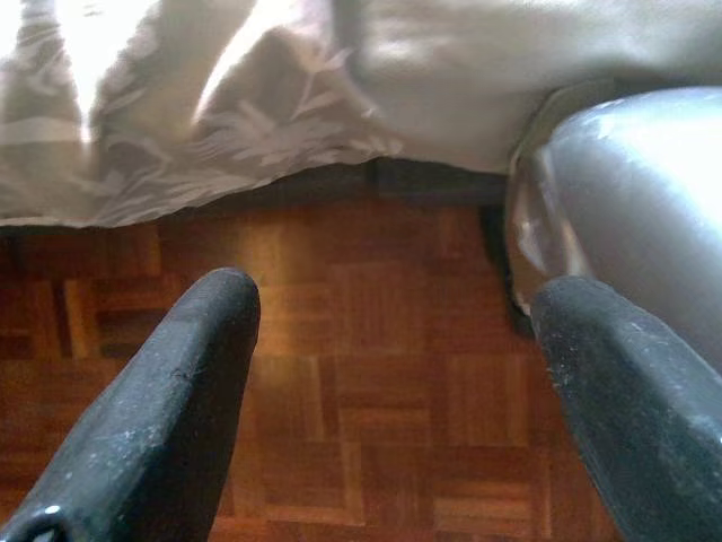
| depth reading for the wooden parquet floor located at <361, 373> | 652 mm |
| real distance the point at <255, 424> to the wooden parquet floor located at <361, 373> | 188 mm |
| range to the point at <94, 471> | 53 mm |
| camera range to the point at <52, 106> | 216 mm |
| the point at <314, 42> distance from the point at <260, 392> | 592 mm |
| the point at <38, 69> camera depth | 206 mm |
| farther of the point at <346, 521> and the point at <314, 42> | the point at <346, 521> |
